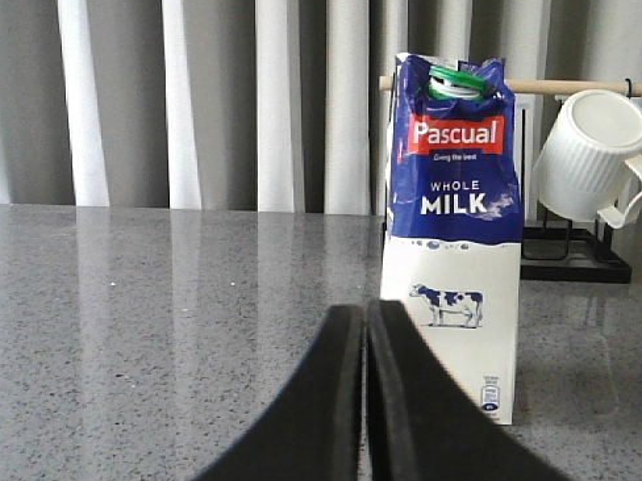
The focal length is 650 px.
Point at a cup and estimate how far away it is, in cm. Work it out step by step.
Pixel: (591, 154)
Edges: (575, 220), (631, 101)
Size in pixels = √((631 - 575)² + (220 - 101)²) = 132 px
Physical size ≈ 11.5 cm
Depth = focal length × physical size / size in pixels = 650 × 11.5 / 132 = 56.6 cm
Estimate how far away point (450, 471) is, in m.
0.065
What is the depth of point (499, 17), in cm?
75.3
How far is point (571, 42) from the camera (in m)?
0.776
